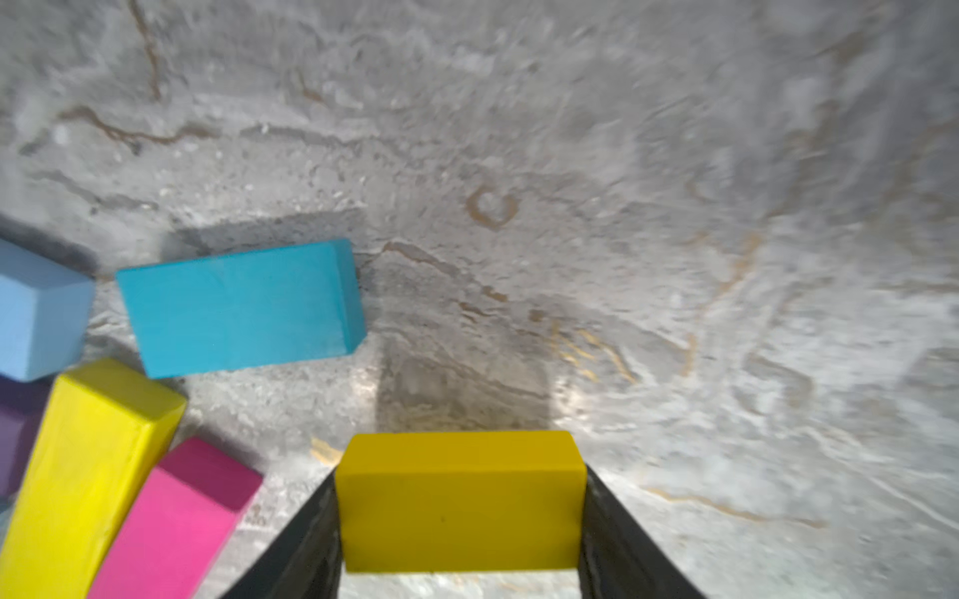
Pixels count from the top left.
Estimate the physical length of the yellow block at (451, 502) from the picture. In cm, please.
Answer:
6.0
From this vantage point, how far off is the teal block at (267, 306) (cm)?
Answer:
9.1
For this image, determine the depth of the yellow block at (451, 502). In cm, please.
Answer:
8.2
